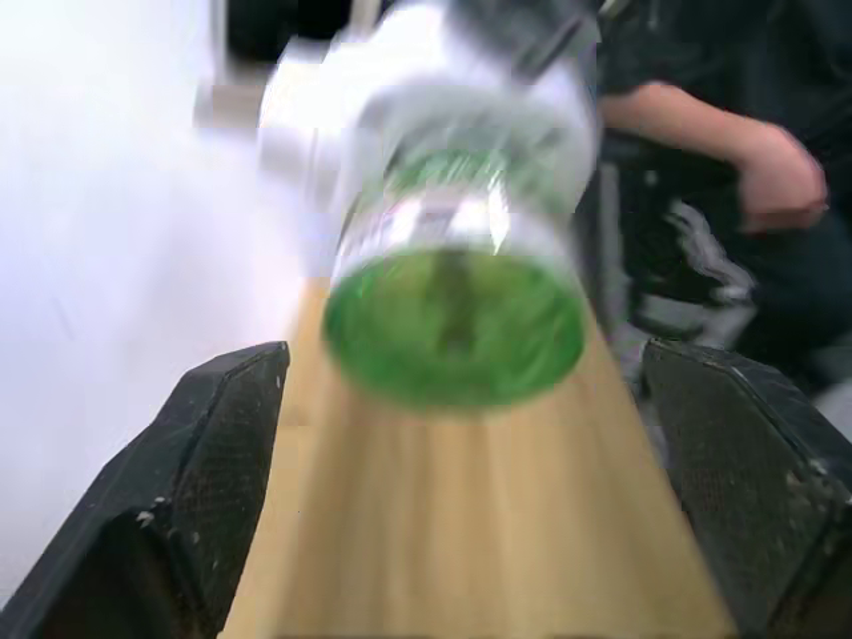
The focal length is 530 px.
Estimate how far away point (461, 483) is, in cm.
35.3
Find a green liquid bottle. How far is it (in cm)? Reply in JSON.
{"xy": [454, 312], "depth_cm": 10.2}
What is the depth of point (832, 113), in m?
0.81
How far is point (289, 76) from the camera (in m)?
0.12
